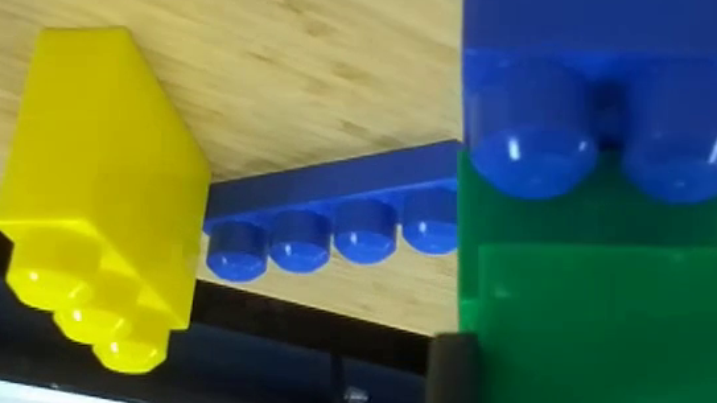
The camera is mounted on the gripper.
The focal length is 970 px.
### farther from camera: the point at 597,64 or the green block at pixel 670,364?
point at 597,64

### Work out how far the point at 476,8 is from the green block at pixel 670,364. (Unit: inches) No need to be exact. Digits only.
4

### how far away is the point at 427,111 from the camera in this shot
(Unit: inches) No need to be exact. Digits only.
15

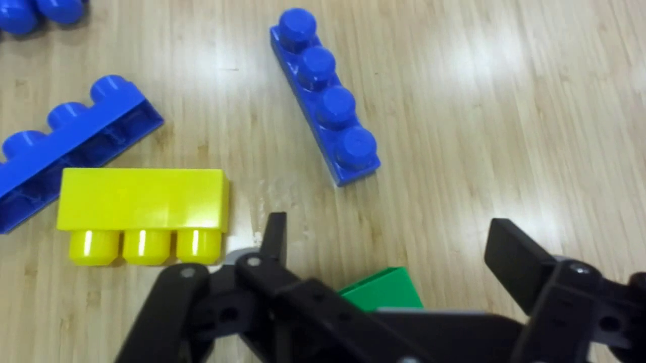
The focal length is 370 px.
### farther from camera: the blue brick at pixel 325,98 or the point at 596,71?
point at 596,71

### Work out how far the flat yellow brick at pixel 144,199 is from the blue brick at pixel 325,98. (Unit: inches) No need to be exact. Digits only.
5

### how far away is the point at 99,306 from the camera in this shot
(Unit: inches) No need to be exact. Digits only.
9

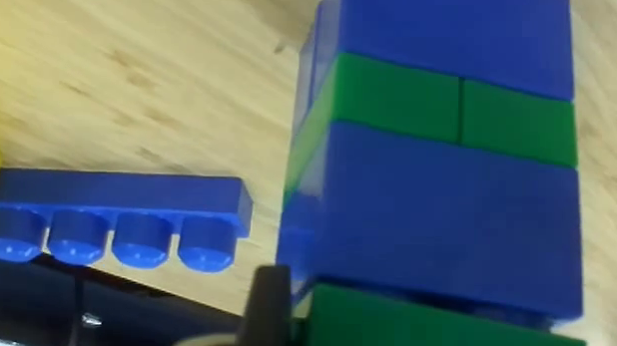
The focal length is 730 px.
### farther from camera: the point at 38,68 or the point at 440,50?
point at 38,68

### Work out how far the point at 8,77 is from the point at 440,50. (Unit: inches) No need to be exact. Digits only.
7

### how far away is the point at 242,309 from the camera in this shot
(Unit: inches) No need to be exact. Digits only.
22

